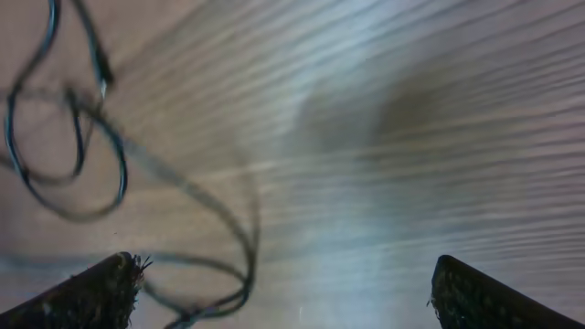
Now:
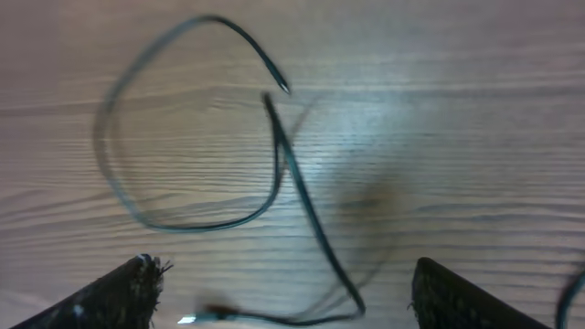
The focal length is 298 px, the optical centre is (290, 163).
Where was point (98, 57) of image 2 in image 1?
out of view
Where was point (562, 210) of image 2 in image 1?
out of view
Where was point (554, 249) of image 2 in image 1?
out of view
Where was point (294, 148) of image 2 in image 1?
out of view
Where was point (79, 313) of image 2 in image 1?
on the gripper
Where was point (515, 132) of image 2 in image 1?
out of view
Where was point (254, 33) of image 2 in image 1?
out of view
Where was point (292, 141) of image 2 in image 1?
out of view
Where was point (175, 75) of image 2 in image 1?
out of view
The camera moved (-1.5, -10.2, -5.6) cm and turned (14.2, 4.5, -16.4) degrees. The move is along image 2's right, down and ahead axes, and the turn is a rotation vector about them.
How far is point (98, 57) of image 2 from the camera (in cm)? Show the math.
In image 1: out of view, so can't triangulate
Depth by eye ≈ 32.1 cm
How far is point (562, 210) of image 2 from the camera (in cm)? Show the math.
In image 1: out of view, so can't triangulate
Depth by eye ≈ 21.7 cm
